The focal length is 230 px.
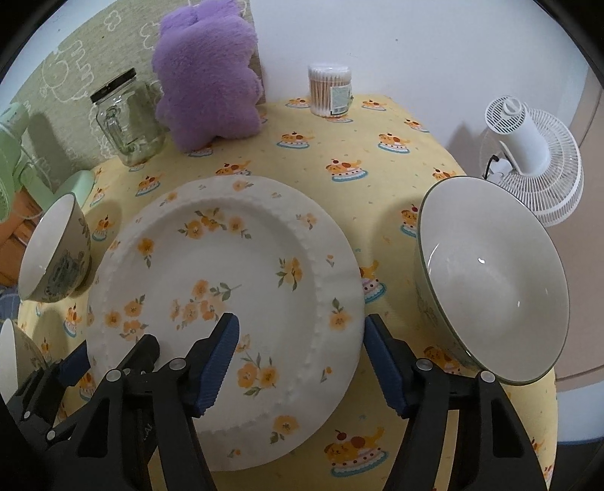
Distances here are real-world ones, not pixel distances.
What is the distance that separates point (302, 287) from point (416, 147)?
0.743 feet

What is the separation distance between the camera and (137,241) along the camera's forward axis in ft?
0.510

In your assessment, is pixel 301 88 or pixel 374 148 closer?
pixel 374 148

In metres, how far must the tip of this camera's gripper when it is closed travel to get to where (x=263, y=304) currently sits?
0.033

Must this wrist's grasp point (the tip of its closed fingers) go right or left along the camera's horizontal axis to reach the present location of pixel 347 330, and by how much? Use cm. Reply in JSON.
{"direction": "right", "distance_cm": 2.2}

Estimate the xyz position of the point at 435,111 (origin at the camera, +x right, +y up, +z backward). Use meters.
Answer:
(0.288, 0.314, -0.361)

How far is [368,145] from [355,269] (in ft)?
0.582

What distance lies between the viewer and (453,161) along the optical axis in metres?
0.222

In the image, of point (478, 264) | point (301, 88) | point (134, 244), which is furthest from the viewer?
point (301, 88)

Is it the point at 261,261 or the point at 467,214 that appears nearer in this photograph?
the point at 467,214

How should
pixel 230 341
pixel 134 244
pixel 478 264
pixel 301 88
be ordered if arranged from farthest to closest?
pixel 301 88 > pixel 134 244 > pixel 478 264 > pixel 230 341

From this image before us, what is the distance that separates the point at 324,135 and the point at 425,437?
0.280m

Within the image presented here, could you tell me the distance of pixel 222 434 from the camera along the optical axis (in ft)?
0.295

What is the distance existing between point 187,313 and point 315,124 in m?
0.256

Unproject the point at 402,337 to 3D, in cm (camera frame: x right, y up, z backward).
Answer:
(6.8, -5.2, -13.8)

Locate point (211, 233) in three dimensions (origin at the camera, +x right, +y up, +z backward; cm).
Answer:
(-7.0, 2.0, -17.2)

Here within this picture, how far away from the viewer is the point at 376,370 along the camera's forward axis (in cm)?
9.2

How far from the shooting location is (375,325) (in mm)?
104

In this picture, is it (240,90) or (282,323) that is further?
(240,90)

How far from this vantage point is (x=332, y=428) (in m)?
0.114

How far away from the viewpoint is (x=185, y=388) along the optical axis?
0.065 metres

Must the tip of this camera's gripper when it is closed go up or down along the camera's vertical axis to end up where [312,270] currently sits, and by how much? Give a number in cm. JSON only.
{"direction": "up", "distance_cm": 3.0}

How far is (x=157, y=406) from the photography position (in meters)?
0.051

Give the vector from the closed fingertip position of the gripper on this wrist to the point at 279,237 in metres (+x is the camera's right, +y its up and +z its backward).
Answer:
(-0.015, 0.051, -0.025)

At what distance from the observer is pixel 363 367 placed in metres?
0.131

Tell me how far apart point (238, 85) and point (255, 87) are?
0.022m

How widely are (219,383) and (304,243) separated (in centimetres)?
9.2
